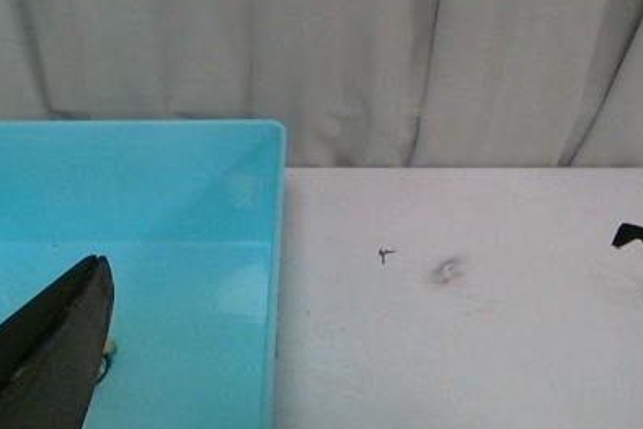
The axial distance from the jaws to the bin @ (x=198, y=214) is 301 millimetres.
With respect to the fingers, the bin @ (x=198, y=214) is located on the left.
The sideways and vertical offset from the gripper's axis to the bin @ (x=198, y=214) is 89 millimetres to the left and 225 millimetres down.
